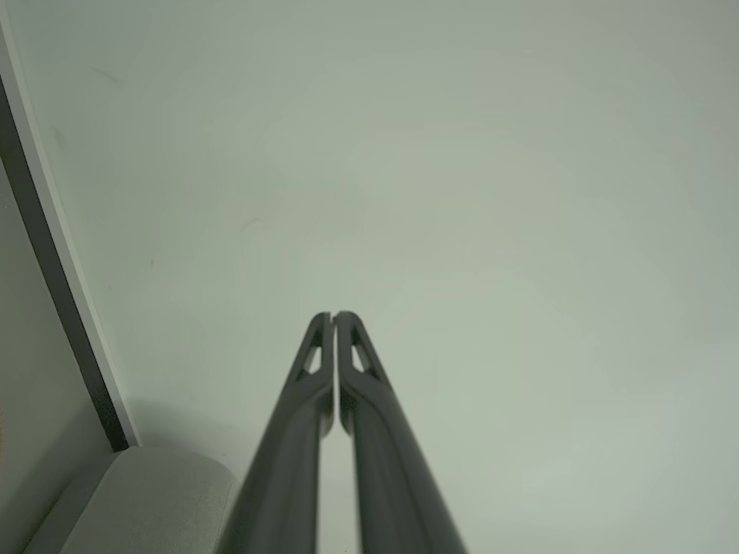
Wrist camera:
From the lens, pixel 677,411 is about 84.1 cm away.
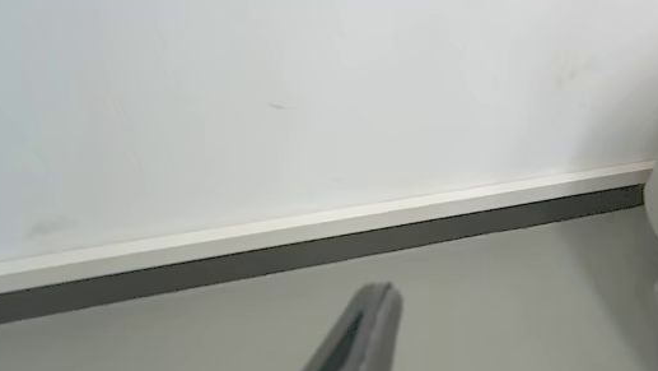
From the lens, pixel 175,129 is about 57.6 cm away.
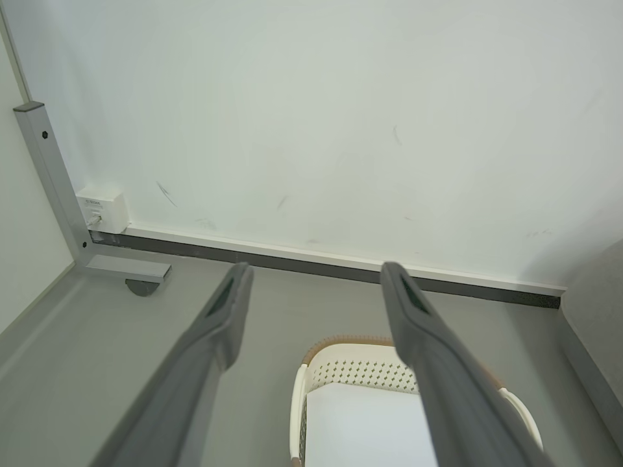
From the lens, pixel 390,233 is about 73.0 cm away.
